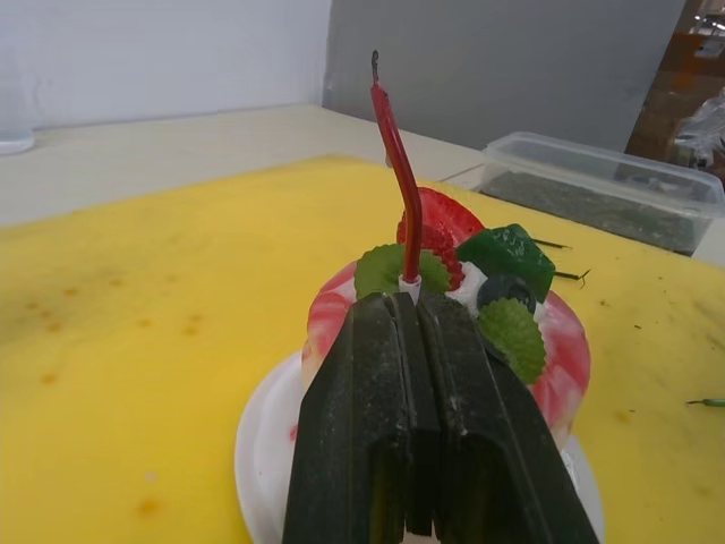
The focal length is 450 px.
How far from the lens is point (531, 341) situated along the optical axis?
3.92 inches

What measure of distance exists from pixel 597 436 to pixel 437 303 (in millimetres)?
152

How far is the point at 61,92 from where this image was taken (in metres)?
0.54

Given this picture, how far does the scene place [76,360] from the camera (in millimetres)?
188

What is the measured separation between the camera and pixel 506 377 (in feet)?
0.22

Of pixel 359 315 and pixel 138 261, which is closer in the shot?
pixel 359 315

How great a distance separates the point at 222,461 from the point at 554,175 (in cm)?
38.2

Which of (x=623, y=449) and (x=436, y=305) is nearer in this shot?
(x=436, y=305)

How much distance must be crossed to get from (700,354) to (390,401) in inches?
10.88

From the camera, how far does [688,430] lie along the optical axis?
0.20 m

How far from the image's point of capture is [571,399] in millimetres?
111

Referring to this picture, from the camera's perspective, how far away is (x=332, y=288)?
135mm

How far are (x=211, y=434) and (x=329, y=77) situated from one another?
0.87 meters

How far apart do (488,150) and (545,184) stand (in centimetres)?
7.1

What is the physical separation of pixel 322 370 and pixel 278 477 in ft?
0.28

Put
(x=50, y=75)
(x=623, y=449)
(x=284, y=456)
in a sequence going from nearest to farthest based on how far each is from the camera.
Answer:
(x=284, y=456) → (x=623, y=449) → (x=50, y=75)

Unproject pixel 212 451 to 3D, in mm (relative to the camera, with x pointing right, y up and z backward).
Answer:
(-53, -64, -159)

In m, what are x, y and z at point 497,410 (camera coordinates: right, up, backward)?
(0.019, -0.019, -0.061)

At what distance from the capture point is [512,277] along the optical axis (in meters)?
0.12

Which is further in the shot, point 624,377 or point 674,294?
point 674,294

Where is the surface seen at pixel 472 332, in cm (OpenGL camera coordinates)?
(1.9, -1.0, -7.6)

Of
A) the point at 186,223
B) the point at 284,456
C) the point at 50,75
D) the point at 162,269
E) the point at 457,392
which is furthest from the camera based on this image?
the point at 50,75

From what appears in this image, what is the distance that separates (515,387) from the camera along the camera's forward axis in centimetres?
6.6
